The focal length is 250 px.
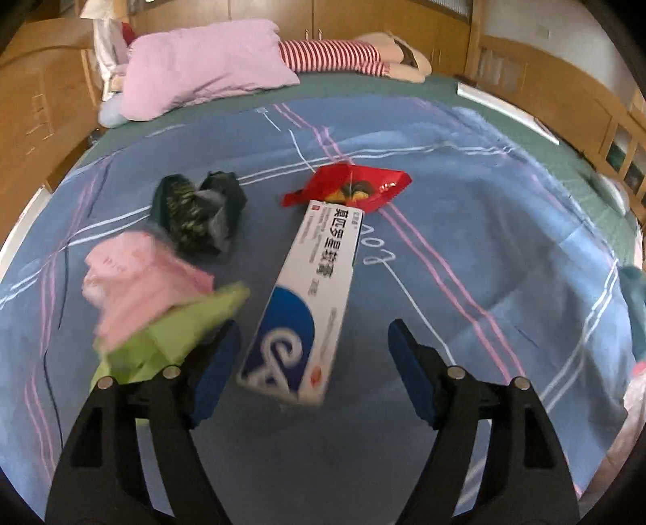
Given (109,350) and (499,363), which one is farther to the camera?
(499,363)

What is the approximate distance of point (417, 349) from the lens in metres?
0.089

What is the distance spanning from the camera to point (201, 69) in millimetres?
446

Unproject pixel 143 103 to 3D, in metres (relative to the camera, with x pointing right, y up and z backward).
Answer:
(-0.431, 0.395, -0.421)

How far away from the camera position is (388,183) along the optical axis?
182 mm

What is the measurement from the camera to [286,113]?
37.5 cm

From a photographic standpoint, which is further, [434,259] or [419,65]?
[419,65]

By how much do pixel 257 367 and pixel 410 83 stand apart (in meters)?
0.943

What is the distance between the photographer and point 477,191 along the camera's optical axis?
9.23 inches

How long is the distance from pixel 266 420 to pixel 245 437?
0.016 m

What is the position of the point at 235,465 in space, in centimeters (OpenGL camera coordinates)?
(-4.0, -10.6, -9.0)

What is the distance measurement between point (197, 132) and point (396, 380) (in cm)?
42.6

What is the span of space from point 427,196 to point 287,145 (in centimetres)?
17.8

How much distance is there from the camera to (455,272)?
168 millimetres

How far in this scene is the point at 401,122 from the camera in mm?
355

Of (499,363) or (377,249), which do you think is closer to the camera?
(499,363)

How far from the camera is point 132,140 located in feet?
1.211
